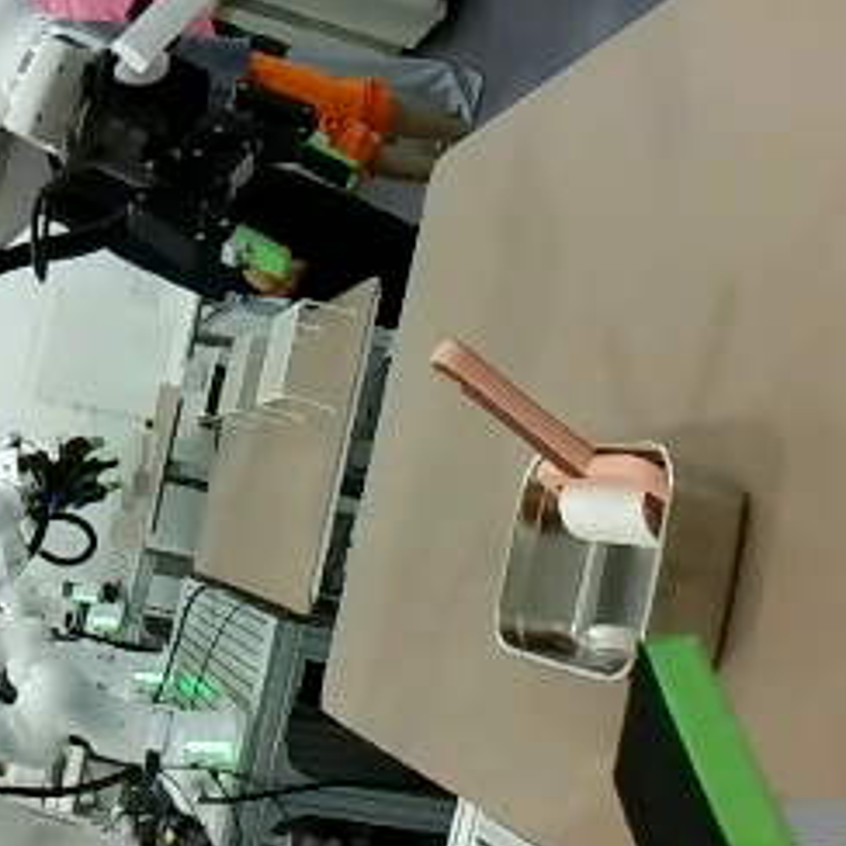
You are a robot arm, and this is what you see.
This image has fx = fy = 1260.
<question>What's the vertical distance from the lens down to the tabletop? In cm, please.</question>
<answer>About 38.9 centimeters.</answer>
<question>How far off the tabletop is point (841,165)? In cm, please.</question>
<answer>About 0.0 centimeters.</answer>
